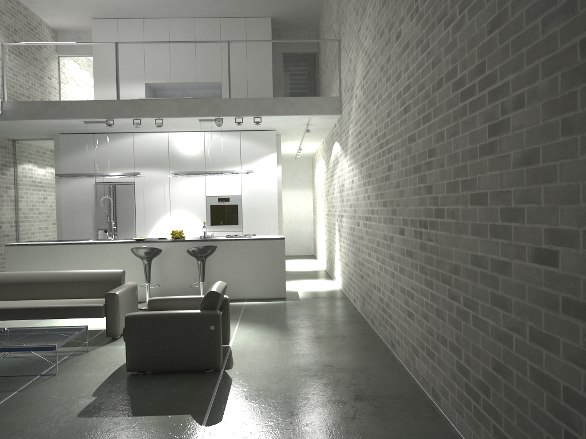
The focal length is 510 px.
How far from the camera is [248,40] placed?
27.6 ft

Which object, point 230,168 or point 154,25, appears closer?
point 230,168

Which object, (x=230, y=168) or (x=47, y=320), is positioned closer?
(x=47, y=320)

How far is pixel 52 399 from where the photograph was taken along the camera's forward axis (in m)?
3.93

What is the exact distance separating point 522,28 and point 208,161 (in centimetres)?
811

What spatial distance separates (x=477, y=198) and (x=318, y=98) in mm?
5977

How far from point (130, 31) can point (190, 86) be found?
1.82 meters

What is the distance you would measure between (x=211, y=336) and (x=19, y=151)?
812 cm

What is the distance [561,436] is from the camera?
80.2 inches

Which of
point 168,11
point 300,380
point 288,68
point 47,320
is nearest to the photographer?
point 300,380

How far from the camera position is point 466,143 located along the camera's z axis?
298 centimetres

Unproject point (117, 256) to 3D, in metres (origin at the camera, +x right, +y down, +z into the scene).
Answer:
(-2.78, 0.58, 8.01)

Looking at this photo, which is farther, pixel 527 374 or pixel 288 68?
pixel 288 68

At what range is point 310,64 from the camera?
509 inches

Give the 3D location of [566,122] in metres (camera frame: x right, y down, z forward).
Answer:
(1.05, -0.37, 1.95)

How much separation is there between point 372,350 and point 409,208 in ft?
5.31

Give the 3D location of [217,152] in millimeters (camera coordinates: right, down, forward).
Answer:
(-1483, -1304, 9923)

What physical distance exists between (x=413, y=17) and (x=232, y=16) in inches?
348

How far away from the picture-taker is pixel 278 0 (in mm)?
11075

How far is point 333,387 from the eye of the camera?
13.3ft

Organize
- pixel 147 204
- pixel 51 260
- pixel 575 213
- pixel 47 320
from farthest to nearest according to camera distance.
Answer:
1. pixel 147 204
2. pixel 51 260
3. pixel 47 320
4. pixel 575 213

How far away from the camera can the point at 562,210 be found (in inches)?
78.4

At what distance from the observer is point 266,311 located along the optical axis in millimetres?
7152
